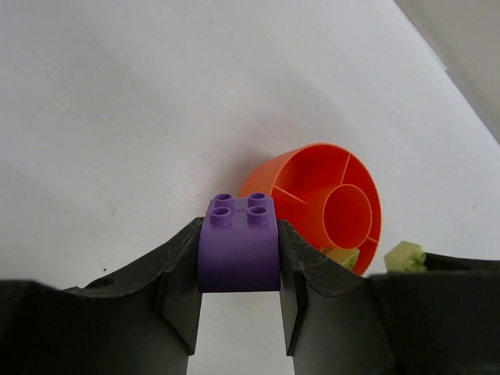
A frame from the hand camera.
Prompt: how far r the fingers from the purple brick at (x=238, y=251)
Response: Roughly 3.3 centimetres.

